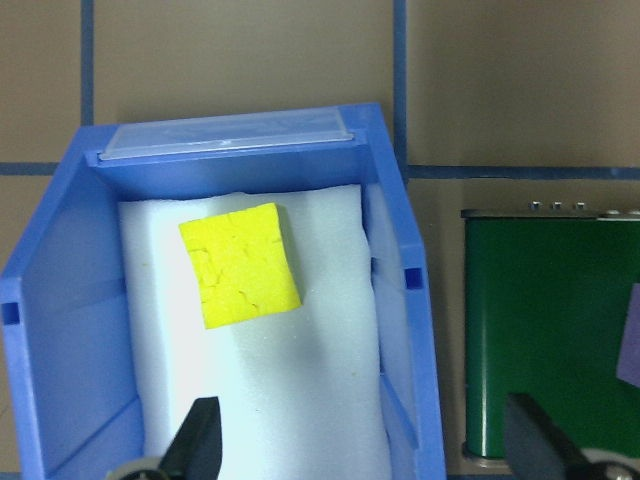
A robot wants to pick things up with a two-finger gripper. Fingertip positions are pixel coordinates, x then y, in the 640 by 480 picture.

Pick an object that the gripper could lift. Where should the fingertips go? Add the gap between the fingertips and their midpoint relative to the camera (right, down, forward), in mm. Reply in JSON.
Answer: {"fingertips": [[189, 277], [308, 247]], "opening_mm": 76, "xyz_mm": [-47, 14, 288]}

